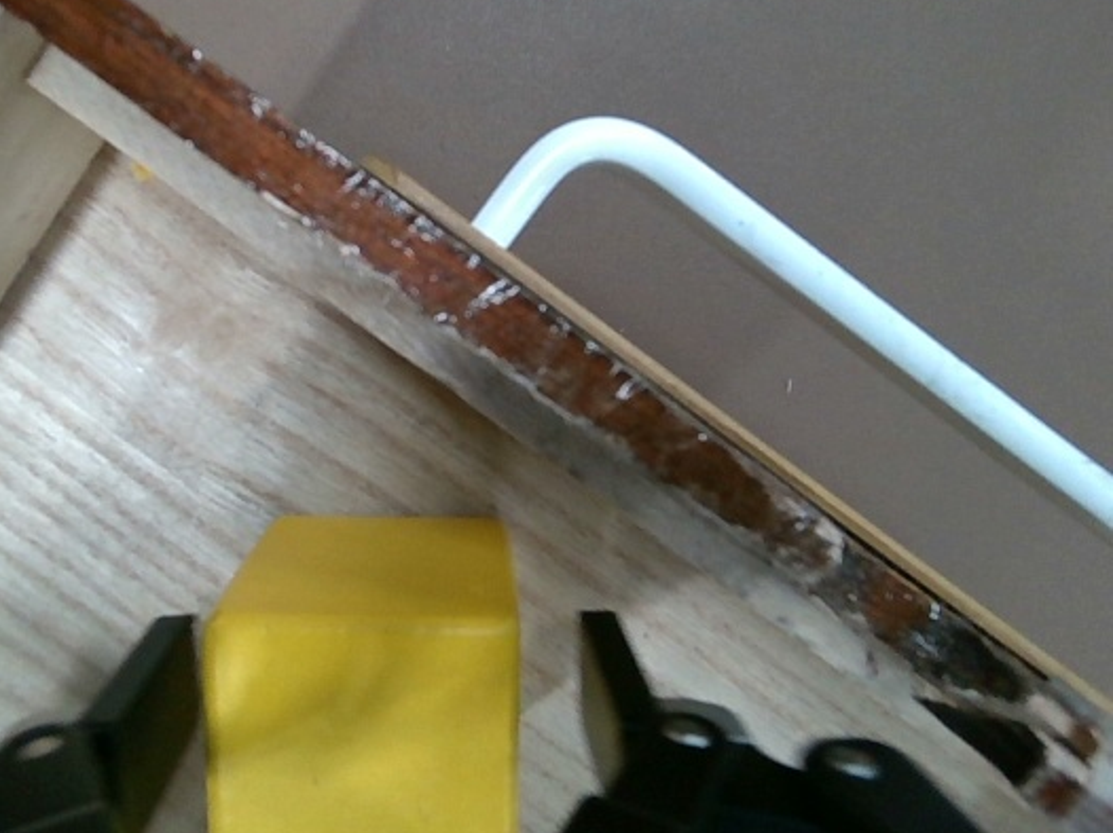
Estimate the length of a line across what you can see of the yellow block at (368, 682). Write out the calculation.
Real span ≈ 4.6 cm
Endpoints: (206, 682), (517, 682)
Span in the image = 517 - 206 = 311 px
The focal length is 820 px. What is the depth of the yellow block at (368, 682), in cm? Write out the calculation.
Distance from the camera = focal length · real span / span in the image = 820 · 4.6 / 311 = 12.1 cm
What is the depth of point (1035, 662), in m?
0.12
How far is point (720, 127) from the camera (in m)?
0.26
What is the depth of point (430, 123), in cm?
27.0
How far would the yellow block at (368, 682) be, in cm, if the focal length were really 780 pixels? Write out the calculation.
Distance from the camera = focal length · real span / span in the image = 780 · 4.6 / 311 = 11.5 cm
